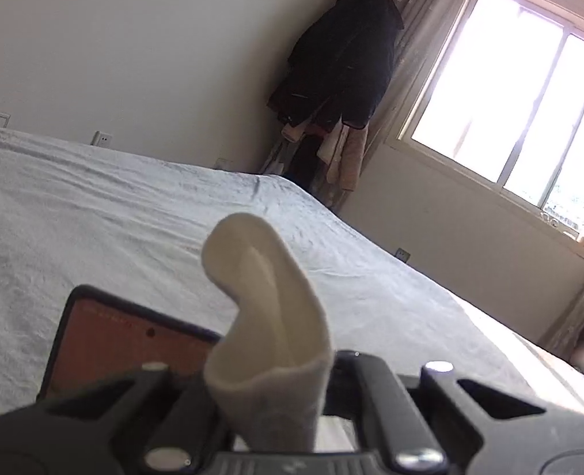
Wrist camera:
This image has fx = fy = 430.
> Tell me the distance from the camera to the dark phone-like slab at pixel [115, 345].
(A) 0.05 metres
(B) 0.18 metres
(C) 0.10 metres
B
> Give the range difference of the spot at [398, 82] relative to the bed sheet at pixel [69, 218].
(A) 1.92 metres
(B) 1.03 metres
A
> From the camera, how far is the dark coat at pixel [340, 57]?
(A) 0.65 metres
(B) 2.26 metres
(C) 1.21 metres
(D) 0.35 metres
B
